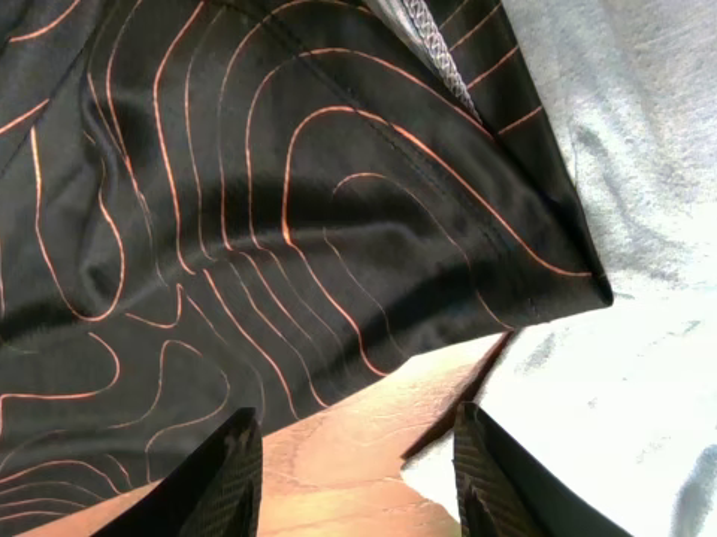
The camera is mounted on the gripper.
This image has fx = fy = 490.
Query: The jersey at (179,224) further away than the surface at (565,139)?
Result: yes
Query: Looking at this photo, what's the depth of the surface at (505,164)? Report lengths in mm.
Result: 128 millimetres
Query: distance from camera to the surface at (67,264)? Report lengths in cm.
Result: 16.0 centimetres
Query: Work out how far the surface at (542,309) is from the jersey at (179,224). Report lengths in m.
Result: 0.110 metres
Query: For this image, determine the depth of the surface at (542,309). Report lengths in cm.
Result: 13.6 centimetres
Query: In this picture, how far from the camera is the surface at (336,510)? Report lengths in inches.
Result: 9.0 inches
